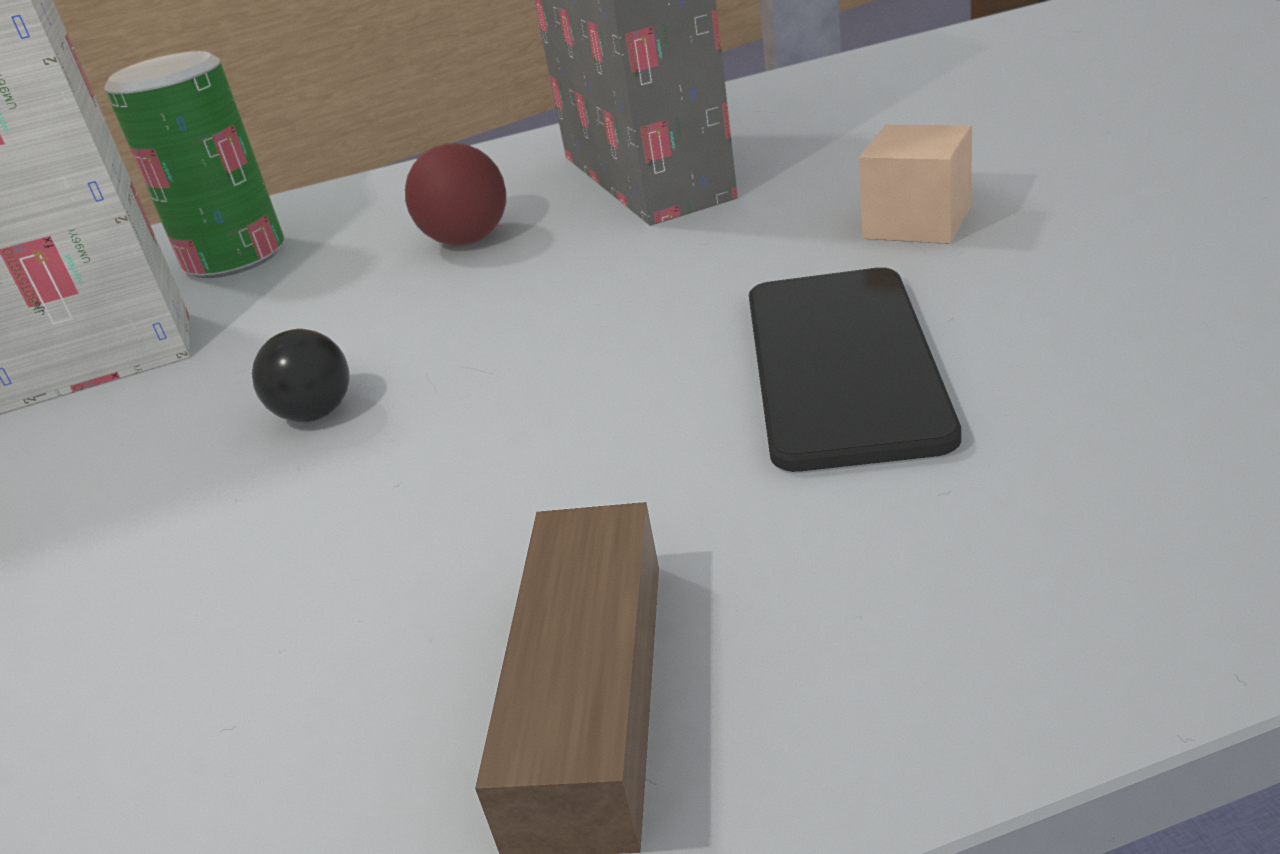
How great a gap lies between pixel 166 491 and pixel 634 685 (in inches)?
10.61

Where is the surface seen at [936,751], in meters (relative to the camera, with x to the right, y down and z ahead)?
(0.081, 0.089, 0.296)

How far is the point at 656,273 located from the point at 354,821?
0.343 metres

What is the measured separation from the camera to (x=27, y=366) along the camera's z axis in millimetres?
549

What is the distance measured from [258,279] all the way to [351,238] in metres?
0.066

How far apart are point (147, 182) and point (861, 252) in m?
0.419

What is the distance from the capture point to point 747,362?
48.3 centimetres

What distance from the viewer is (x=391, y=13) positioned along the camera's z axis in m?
3.219

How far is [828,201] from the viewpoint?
0.619m

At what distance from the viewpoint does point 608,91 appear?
0.616 m

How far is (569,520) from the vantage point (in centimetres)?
35.9

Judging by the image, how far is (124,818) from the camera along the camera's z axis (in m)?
0.321

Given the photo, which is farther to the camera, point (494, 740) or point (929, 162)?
point (929, 162)

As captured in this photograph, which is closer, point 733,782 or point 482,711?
point 733,782

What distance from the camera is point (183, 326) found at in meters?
0.591

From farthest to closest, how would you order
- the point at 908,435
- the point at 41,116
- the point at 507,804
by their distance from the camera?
the point at 41,116, the point at 908,435, the point at 507,804

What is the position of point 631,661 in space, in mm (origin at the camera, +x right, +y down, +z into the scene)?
(-2, 66, 301)

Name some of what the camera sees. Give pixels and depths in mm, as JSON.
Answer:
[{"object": "block", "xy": [575, 688], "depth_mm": 296}]
